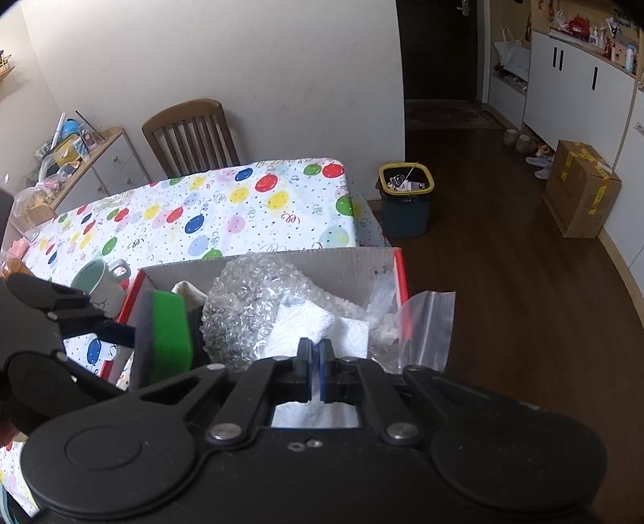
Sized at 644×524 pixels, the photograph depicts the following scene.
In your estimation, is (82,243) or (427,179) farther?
(427,179)

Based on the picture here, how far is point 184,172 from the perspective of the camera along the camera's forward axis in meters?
1.277

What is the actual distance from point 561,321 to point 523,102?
170.1 cm

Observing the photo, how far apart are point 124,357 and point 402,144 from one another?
129.5 cm

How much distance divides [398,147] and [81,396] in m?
1.366

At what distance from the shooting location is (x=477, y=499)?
3.6cm

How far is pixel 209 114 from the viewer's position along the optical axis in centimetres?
100.7

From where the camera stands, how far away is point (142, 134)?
3.694ft

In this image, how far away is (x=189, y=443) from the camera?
0.053 m

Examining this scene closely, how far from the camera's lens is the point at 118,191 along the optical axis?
108.0 cm

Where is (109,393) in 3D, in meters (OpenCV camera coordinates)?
(-0.104, 0.060, 0.116)

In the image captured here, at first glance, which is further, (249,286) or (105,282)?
(105,282)

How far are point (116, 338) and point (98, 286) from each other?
0.732 feet

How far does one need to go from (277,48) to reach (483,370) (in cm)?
139.3

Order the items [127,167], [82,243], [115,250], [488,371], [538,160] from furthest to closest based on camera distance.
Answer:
[538,160] → [127,167] → [488,371] → [82,243] → [115,250]

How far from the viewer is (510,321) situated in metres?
0.995

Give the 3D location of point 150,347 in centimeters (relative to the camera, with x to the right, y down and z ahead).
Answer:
(-9.5, 4.2, 15.0)

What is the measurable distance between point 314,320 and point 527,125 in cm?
243.0

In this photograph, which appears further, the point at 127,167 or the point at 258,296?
the point at 127,167

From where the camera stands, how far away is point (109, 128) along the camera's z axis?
1.046m

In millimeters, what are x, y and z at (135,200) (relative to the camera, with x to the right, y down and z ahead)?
(-430, -177, 607)

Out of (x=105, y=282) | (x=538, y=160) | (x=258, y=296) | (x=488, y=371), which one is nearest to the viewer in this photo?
(x=258, y=296)

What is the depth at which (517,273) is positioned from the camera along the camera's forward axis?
111.6cm
